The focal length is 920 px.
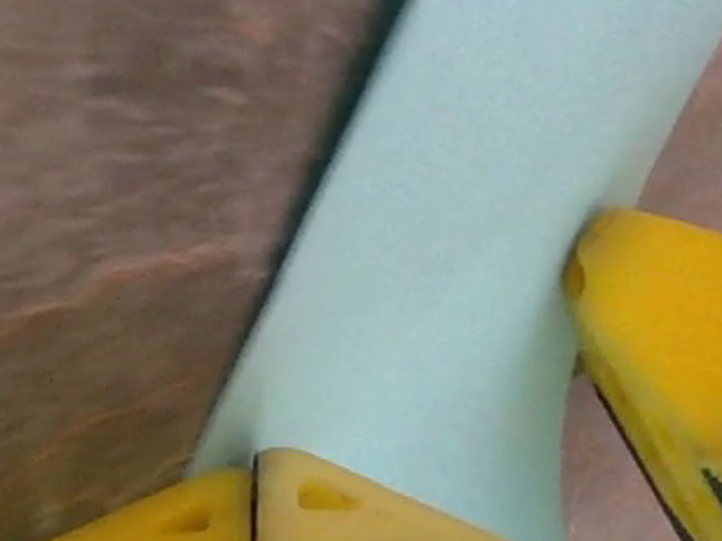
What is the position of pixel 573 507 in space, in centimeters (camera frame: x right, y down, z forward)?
(4.4, 4.9, 20.6)

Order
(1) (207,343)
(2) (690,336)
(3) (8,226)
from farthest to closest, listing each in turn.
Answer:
(2) (690,336) → (1) (207,343) → (3) (8,226)

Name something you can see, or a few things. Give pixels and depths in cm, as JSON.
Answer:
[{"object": "paper", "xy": [575, 64], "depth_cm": 12.3}]

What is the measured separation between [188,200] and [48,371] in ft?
0.056

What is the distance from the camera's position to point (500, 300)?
132mm

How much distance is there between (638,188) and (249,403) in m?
0.100

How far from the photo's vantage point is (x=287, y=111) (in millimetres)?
79

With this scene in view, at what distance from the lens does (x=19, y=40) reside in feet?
0.179

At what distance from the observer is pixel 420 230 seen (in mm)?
106

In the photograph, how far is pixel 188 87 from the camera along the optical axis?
0.223ft

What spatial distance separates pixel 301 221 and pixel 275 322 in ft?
0.033

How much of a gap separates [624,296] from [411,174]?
5.7cm

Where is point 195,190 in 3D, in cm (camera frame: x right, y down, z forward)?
(-1.3, -0.6, 7.3)

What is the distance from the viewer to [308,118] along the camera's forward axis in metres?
0.082

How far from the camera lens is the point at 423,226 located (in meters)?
0.105

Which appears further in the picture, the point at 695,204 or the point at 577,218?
the point at 695,204

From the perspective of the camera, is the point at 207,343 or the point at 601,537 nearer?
the point at 207,343

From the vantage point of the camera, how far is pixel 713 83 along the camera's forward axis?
18.0 centimetres
